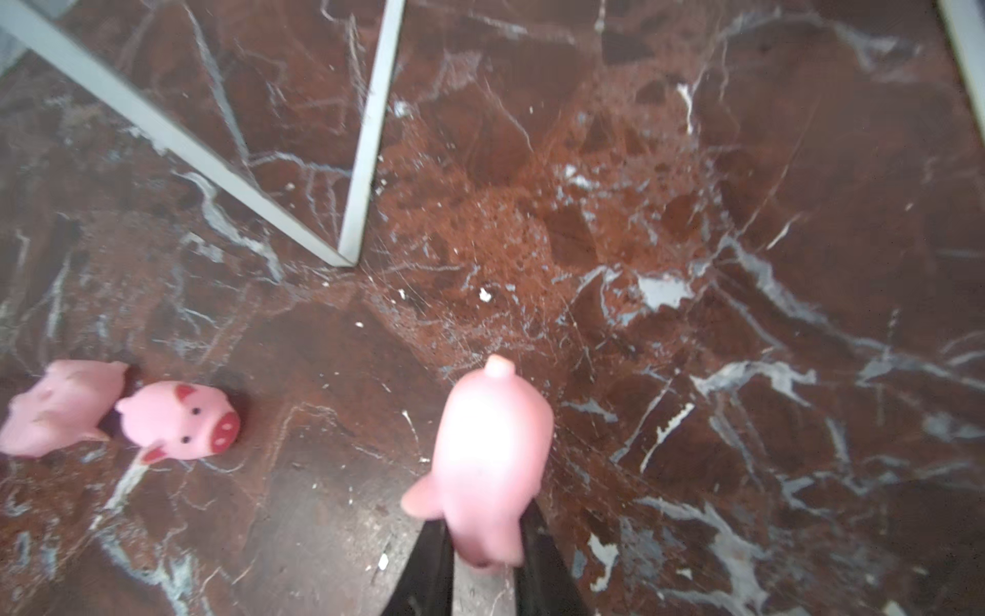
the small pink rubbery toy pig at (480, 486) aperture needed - 1.1 inches
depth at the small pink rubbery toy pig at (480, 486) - 3.1 inches
